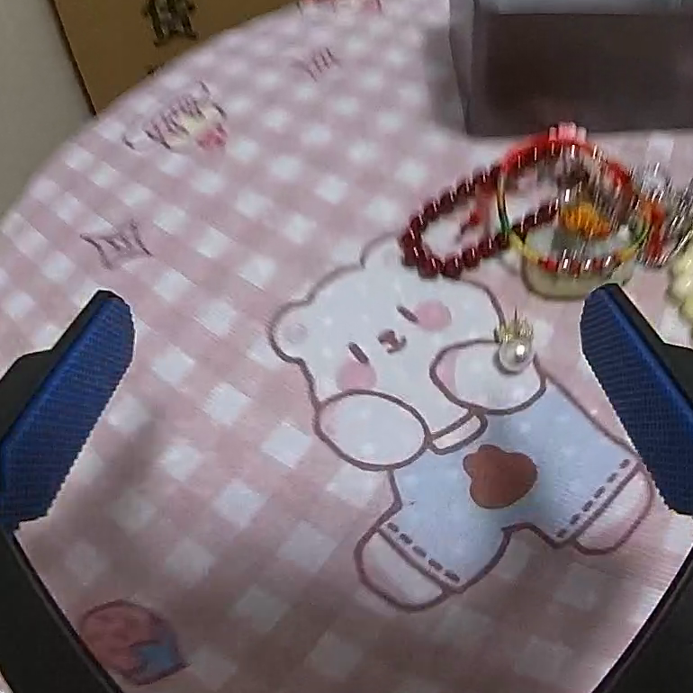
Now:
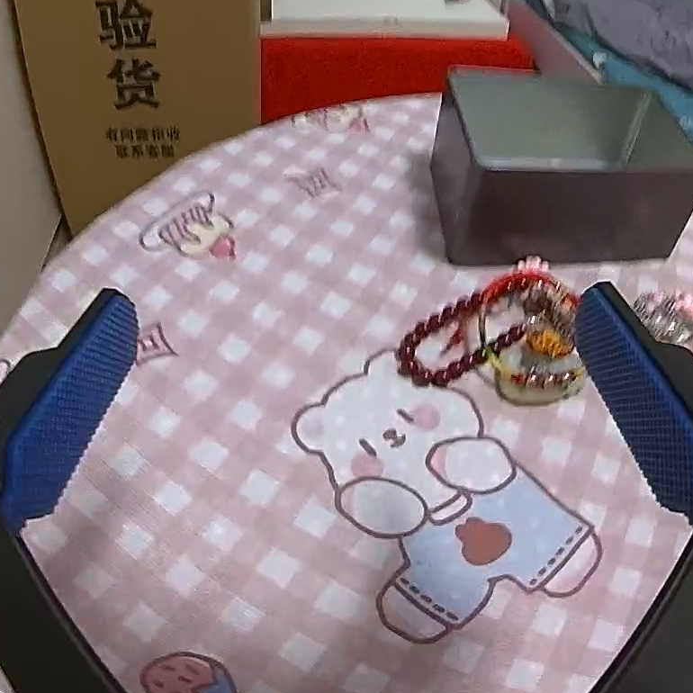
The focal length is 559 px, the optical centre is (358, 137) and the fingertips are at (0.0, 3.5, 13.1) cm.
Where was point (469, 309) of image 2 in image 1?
[489, 184]
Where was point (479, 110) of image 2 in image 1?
out of view
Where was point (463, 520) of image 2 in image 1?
[475, 449]
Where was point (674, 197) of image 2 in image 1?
out of view
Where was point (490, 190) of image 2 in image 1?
[503, 40]
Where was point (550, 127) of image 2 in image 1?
out of view
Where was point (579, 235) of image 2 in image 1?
[620, 99]
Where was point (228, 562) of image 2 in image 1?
[182, 495]
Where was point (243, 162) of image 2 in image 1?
[241, 51]
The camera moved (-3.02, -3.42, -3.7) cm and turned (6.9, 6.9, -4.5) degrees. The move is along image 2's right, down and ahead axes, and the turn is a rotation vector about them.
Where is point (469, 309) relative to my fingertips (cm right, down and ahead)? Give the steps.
In image 1: (489, 184)
Lens distortion: too large to triangulate
Estimated depth ≈ 25.3 cm
Right of the camera ≈ 5.3 cm
Down from the camera ≈ 8.2 cm
Offset = (right, down, depth) − fingertips = (5.3, 8.2, 25.3) − (0.0, 3.5, 13.1) = (5.3, 4.7, 12.2) cm
Between the fingers? no
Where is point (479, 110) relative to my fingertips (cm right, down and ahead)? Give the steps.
In image 1: out of view, so can't triangulate
Estimated depth ≈ 33.7 cm
Right of the camera = (x − centre x) × depth ÷ focal length = (479 − 358) × 33.7 ÷ 559 = 7.3 cm
Down from the camera = (y − centre y) × depth ÷ focal length = (110 − 137) × 33.7 ÷ 559 = -1.6 cm
Offset = (right, down, depth) − fingertips = (7.3, -1.6, 33.7) − (0.0, 3.5, 13.1) = (7.3, -5.1, 20.6) cm
Between the fingers? no
